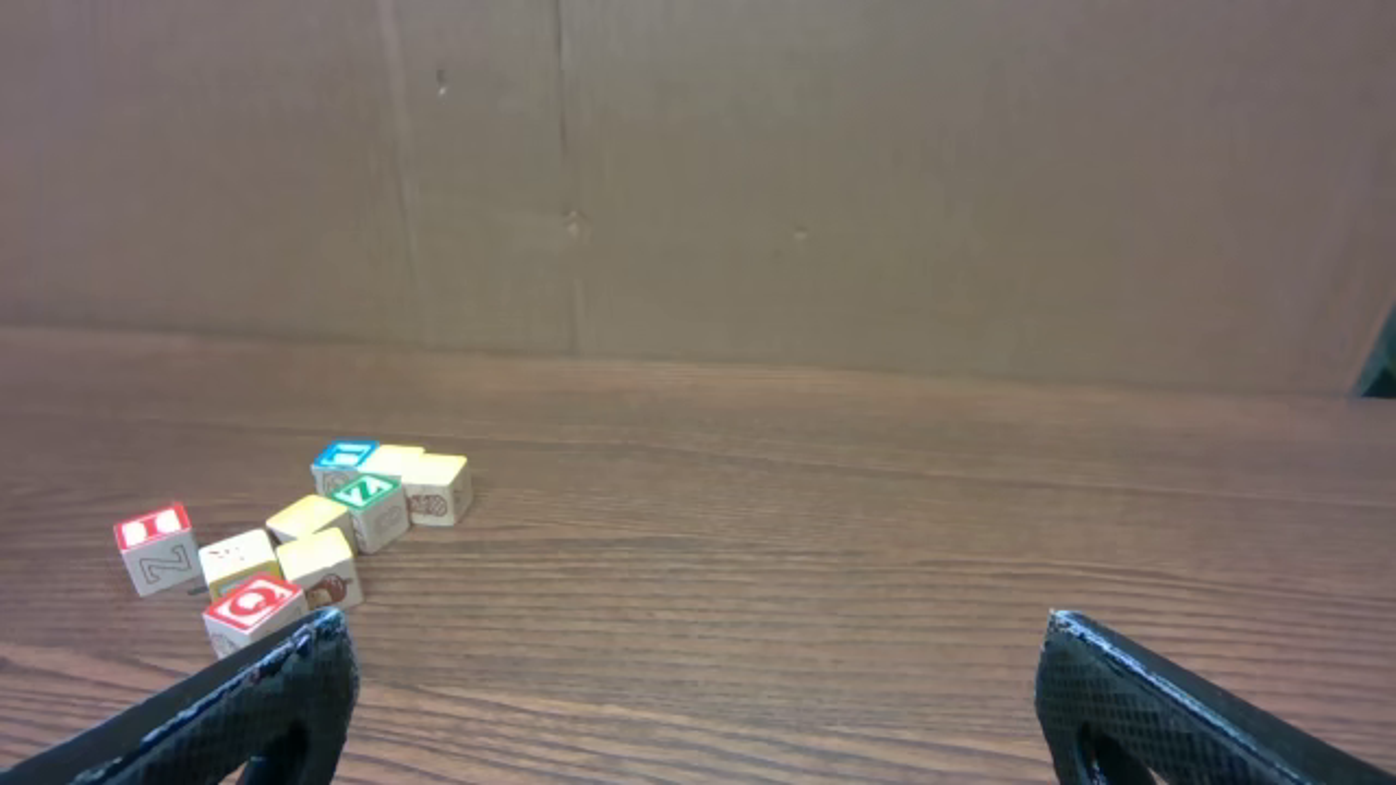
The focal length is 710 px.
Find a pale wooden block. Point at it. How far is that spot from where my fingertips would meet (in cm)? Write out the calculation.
Where the fingertips would meet: pixel (689, 649), depth ≈ 9.5 cm
Pale wooden block: pixel (158, 546), depth ≈ 35.8 cm
Ahead = object depth − fingertip depth = 35.8 − 9.5 = 26.3 cm
Right of the fingertips ≈ -27.2 cm
Down from the fingertips ≈ 4.5 cm
Distance = √(ahead² + right² + down²) = √(26.3² + (-27.2)² + 4.5²) = 38.1 cm
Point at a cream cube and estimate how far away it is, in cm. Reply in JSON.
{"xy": [317, 557], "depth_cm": 34.7}
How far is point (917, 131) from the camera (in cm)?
54.3
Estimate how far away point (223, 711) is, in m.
0.069
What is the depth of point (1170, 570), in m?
0.390
